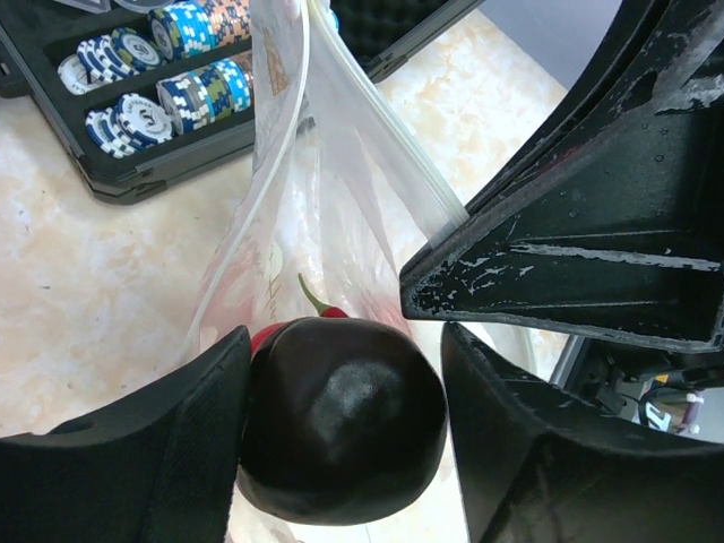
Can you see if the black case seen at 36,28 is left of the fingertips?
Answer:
yes
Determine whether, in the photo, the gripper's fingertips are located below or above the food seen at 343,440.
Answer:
The gripper's fingertips appear above the food seen at 343,440 in the photo.
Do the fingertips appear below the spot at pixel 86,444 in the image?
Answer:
No.
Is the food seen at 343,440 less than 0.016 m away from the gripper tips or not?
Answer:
no
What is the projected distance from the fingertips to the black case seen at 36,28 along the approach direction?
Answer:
253 mm ahead.
